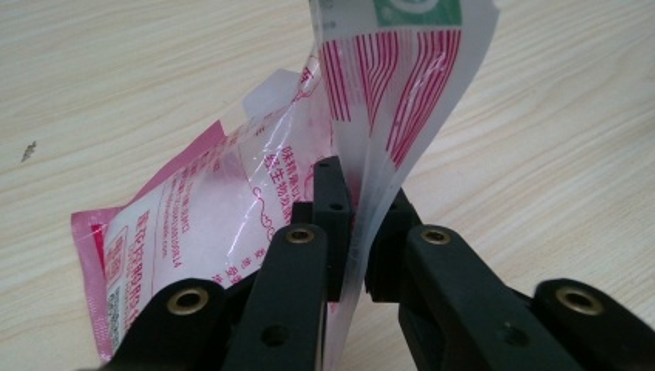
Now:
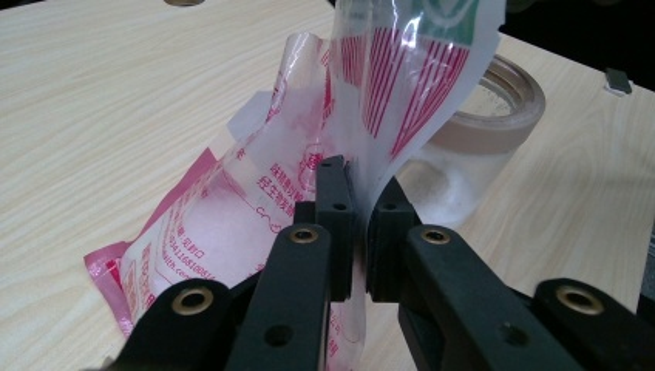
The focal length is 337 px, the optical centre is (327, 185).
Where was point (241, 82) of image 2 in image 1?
[533, 19]
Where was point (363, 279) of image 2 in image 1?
on the gripper
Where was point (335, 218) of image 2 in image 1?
on the gripper
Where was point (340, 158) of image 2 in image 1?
moved
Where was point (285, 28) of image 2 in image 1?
out of view
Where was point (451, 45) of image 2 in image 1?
moved
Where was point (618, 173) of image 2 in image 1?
out of view
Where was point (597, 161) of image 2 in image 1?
out of view
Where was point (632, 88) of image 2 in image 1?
out of view
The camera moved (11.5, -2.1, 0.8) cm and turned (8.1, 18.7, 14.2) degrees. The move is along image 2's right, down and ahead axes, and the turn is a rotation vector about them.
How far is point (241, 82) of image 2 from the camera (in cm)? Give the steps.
Same point in image 1: (533, 19)
Lens distortion: small
Corrected for the turn = (533, 19) rotated by (-8.1, -18.7, -14.2) degrees = (364, 63)
Shift in x = 364 − 241 = 123 px
Pixels from centre = 364 − 327 = 37 px
Depth = (focal length × move right − pixels from centre × move ahead) ÷ shift = (337 × 11.5 − 37 × 0.8) ÷ 123 = (3875.5 − 29.6) ÷ 123 = 3845.9 ÷ 123 = 31.3 cm
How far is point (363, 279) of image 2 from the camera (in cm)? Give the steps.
Same point in image 1: it moves with the camera, so can't triangulate
Depth ≈ 8.6 cm
